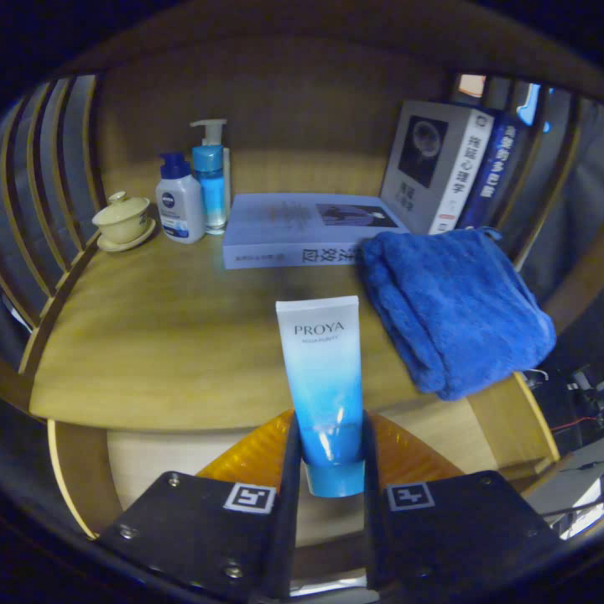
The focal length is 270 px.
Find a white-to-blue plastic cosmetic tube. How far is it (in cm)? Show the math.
Pixel: (321, 381)
Endpoints: (292, 401), (363, 395)
Apparent size = √((363 - 292)² + (401 - 395)²) = 71 px
Real size ≈ 3.4 cm
Distance from the camera = focal length × real size / apparent size = 270 × 3.4 / 71 = 12.9 cm
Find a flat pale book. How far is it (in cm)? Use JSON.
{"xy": [299, 229], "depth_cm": 30.3}
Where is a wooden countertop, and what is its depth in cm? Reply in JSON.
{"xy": [159, 335], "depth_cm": 21.2}
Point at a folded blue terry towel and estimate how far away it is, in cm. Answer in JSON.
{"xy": [453, 315], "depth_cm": 19.4}
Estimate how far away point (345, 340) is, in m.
0.121
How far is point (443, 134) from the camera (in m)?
0.228
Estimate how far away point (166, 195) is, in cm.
23.5
